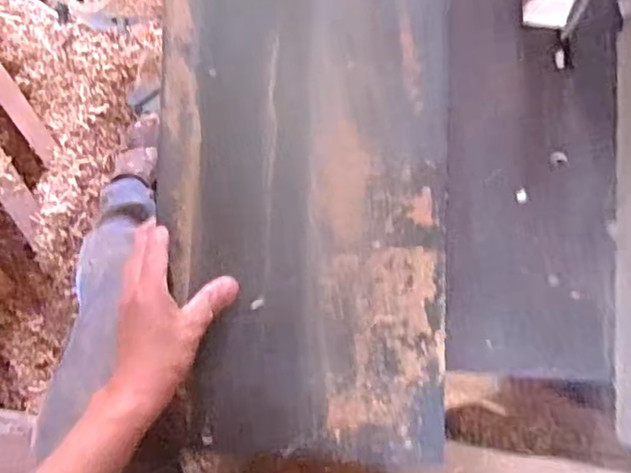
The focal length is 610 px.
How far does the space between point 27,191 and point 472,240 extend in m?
0.790

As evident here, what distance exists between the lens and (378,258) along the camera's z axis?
0.574 m

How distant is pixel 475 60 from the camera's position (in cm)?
57.5

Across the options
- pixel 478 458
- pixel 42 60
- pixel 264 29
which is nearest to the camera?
pixel 264 29

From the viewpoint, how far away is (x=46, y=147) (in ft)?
3.361

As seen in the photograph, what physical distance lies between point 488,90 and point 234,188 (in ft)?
0.806

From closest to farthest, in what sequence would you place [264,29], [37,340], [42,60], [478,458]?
[264,29]
[478,458]
[42,60]
[37,340]

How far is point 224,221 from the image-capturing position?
1.838 feet

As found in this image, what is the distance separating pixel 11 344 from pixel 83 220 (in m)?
0.306

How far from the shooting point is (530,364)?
0.590 meters

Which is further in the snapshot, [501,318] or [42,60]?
[42,60]

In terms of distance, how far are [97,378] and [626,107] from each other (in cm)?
54.2

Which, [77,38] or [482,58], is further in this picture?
[77,38]

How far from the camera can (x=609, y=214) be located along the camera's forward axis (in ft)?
1.938

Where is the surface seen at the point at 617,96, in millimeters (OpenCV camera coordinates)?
(258, -126, 589)

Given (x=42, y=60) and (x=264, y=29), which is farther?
(x=42, y=60)

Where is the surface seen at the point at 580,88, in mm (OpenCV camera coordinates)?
(229, -135, 588)

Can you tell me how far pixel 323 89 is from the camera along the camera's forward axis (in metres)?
0.556

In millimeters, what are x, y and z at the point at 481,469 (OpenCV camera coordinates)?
(199, 291, 858)

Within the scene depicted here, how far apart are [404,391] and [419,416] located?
0.025 metres

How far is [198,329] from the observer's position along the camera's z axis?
1.732 feet

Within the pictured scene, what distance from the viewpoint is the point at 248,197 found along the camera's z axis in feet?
1.845

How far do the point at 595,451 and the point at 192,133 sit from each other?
1.925ft
